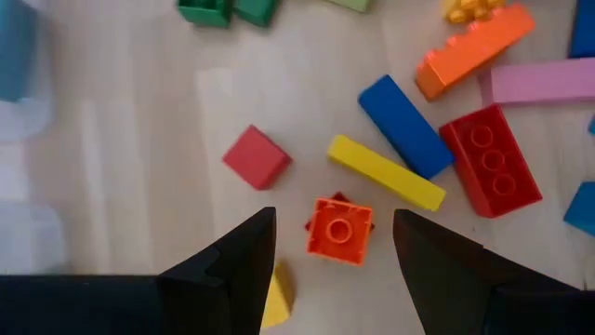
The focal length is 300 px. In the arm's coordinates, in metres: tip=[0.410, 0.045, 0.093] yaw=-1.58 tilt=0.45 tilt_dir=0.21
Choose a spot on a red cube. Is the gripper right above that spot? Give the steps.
Red cube: pixel (256, 155)
Spot straight below the gripper: (329, 213)
Offset right in the image ≈ -0.045 m
Offset up in the image ≈ 0.036 m
Image right, in the arm's axes = (cos(yaw), sin(yaw)) = (cos(-1.58), sin(-1.58)) = (-0.009, -1.000)
Image up, in the arm's axes = (-sin(yaw), cos(yaw)) = (1.000, -0.009)
Move = offset right * image right + offset up * image up = -0.045 * (-0.009, -1.000) + 0.036 * (1.000, -0.009) = (0.036, 0.045) m
Goal = tip + move = (0.410, 0.045) + (0.036, 0.045) = (0.446, 0.090) m
Distance to move = sqrt(0.036^2 + 0.045^2) = 0.058 m
Lined up (within 0.02 m)? 0.058 >= 0.02, so no
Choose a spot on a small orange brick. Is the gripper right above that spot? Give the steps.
Small orange brick: pixel (339, 231)
Spot straight below the gripper: (329, 213)
Offset right in the image ≈ 0.005 m
Offset up in the image ≈ -0.009 m
Image right, in the arm's axes = (cos(yaw), sin(yaw)) = (cos(-1.58), sin(-1.58)) = (-0.009, -1.000)
Image up, in the arm's axes = (-sin(yaw), cos(yaw)) = (1.000, -0.009)
Move = offset right * image right + offset up * image up = 0.005 * (-0.009, -1.000) + (-0.009) * (1.000, -0.009) = (-0.009, -0.005) m
Goal = tip + move = (0.410, 0.045) + (-0.009, -0.005) = (0.401, 0.040) m
Distance to move = sqrt((-0.009)^2 + (-0.005)^2) = 0.010 m
Lined up (within 0.02 m)? 0.010 < 0.02, so yes
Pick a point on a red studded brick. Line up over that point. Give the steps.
Red studded brick: pixel (491, 160)
Spot straight below the gripper: (329, 213)
Offset right in the image ≈ 0.100 m
Offset up in the image ≈ 0.032 m
Image right, in the arm's axes = (cos(yaw), sin(yaw)) = (cos(-1.58), sin(-1.58)) = (-0.009, -1.000)
Image up, in the arm's axes = (-sin(yaw), cos(yaw)) = (1.000, -0.009)
Move = offset right * image right + offset up * image up = 0.100 * (-0.009, -1.000) + 0.032 * (1.000, -0.009) = (0.031, -0.100) m
Goal = tip + move = (0.410, 0.045) + (0.031, -0.100) = (0.441, -0.055) m
Distance to move = sqrt(0.031^2 + (-0.100)^2) = 0.105 m
Lined up to begin with (within 0.02 m)? 0.105 >= 0.02, so no
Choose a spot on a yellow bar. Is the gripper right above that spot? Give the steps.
Yellow bar: pixel (385, 172)
Spot straight below the gripper: (329, 213)
Offset right in the image ≈ 0.034 m
Offset up in the image ≈ 0.024 m
Image right, in the arm's axes = (cos(yaw), sin(yaw)) = (cos(-1.58), sin(-1.58)) = (-0.009, -1.000)
Image up, in the arm's axes = (-sin(yaw), cos(yaw)) = (1.000, -0.009)
Move = offset right * image right + offset up * image up = 0.034 * (-0.009, -1.000) + 0.024 * (1.000, -0.009) = (0.024, -0.034) m
Goal = tip + move = (0.410, 0.045) + (0.024, -0.034) = (0.434, 0.011) m
Distance to move = sqrt(0.024^2 + (-0.034)^2) = 0.042 m
Lined up (within 0.02 m)? 0.042 >= 0.02, so no
